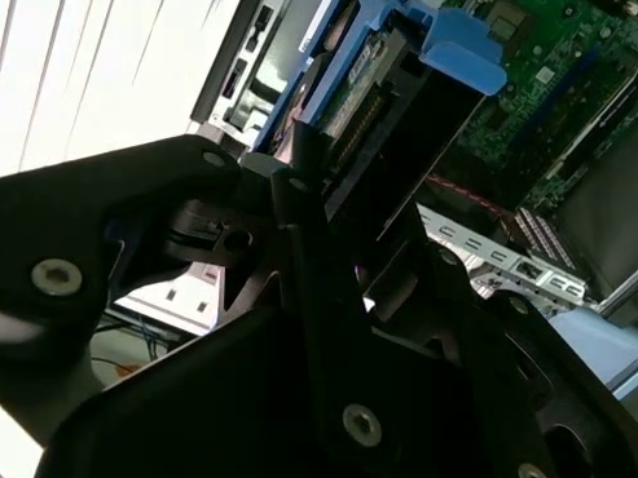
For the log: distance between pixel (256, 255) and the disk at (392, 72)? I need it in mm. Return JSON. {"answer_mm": 54}
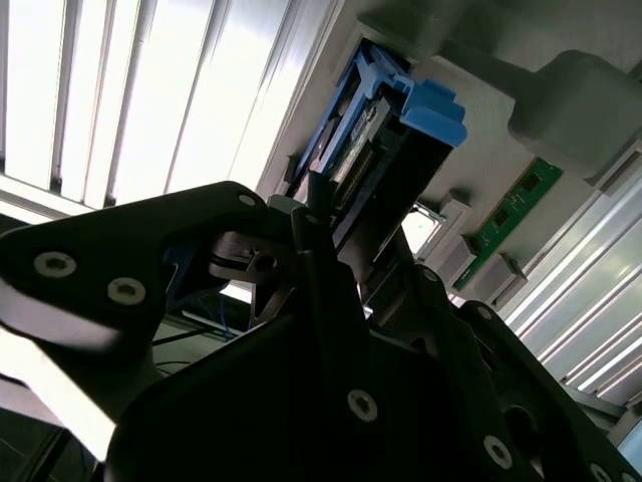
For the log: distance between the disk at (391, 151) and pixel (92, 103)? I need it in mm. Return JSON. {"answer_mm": 231}
